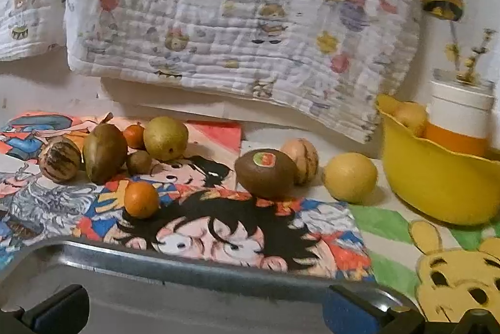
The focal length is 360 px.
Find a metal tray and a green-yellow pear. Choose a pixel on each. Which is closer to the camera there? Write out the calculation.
Metal tray: at (153, 263), depth ≈ 26.7 cm
Green-yellow pear: at (166, 139), depth ≈ 41.7 cm
Compare the depths: 26.7 < 41.7
Closer: metal tray
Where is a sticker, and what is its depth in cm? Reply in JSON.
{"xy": [264, 159], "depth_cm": 36.1}
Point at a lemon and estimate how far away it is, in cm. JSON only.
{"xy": [349, 176], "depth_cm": 36.4}
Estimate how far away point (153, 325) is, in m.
0.226
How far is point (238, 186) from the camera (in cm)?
40.5
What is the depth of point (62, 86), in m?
0.522
